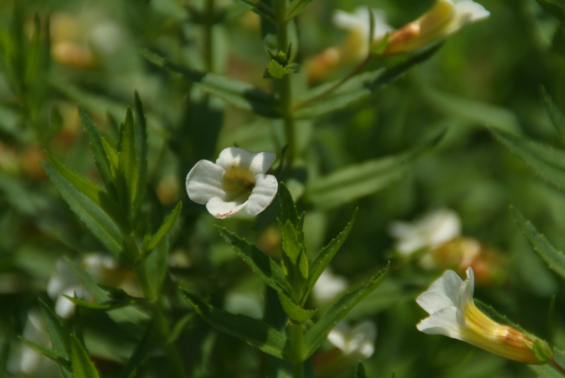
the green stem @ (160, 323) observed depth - 13.5cm
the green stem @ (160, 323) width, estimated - 0.2cm
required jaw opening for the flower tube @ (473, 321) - 1.1cm
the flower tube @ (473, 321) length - 2.1cm
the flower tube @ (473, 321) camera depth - 12.9cm
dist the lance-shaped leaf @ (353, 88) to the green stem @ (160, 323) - 5.4cm
